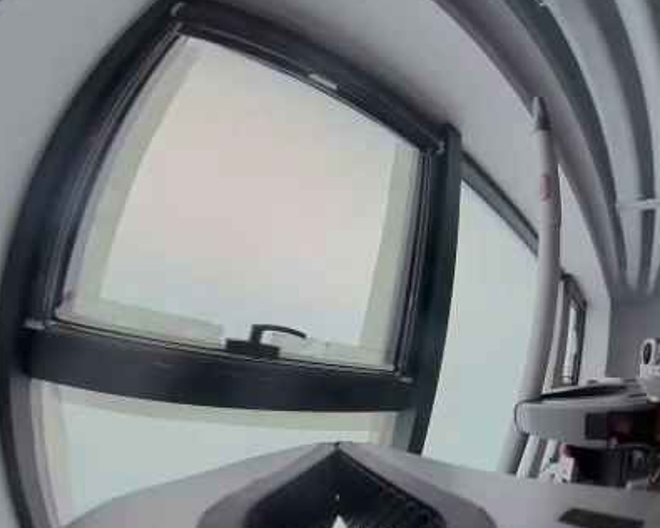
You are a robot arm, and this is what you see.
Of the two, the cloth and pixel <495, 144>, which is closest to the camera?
The camera can't see the cloth from here.

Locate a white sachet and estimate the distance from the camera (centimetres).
I can't answer that: there isn't a white sachet in the photo.

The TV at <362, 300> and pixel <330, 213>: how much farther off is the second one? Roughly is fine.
This photo doesn't show any TV.

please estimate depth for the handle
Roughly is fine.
19 cm

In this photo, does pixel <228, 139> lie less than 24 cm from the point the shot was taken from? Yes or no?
no

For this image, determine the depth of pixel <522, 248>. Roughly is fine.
124 cm

